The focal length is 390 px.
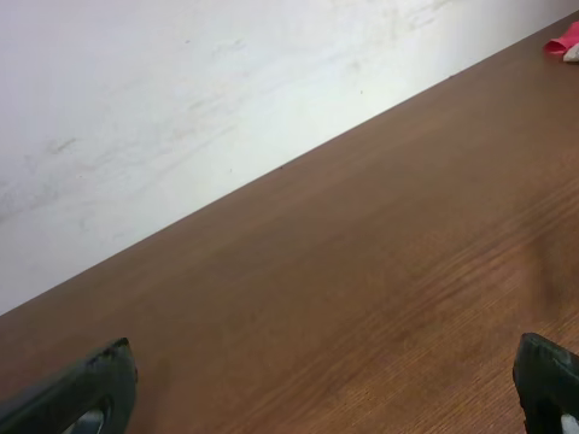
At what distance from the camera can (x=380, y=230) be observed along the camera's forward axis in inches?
16.54

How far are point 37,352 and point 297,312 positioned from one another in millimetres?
321

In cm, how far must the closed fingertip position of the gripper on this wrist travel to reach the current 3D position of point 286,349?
25.5

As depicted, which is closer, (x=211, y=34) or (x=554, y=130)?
(x=554, y=130)

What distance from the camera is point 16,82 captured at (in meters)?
0.501

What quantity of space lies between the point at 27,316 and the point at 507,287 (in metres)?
0.591

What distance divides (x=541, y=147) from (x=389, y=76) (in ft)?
1.059

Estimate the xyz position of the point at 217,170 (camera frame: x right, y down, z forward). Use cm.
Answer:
(-11.1, -7.3, 63.0)

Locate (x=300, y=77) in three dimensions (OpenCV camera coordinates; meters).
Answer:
(0.019, -0.222, 0.625)

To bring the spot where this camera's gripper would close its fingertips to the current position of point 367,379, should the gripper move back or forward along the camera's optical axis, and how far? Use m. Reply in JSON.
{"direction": "forward", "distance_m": 0.188}

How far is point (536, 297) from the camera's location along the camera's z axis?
280mm

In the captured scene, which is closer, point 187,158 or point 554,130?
point 554,130

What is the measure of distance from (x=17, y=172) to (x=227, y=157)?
0.271 metres

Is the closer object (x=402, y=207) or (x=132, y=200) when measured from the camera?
(x=402, y=207)

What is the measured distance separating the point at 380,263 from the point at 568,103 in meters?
0.369

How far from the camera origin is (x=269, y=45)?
1.941 feet

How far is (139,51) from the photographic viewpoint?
21.03 inches

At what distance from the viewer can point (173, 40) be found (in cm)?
54.4

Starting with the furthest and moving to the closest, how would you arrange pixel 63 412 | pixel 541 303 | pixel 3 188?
pixel 3 188
pixel 541 303
pixel 63 412

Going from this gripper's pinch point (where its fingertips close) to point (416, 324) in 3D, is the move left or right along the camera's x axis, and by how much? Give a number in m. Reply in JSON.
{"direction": "right", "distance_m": 0.093}

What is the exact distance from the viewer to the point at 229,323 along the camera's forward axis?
39.1 centimetres

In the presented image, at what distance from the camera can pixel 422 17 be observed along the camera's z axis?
2.187ft

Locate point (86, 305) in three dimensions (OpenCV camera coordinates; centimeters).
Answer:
(-25.7, 11.3, 52.3)

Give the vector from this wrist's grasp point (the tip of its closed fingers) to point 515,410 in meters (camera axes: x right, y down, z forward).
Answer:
(0.129, 0.084, 0.130)

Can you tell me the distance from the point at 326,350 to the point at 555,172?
30.4cm

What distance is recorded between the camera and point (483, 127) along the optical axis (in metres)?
0.526

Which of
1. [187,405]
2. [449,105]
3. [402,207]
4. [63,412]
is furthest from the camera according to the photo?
[449,105]
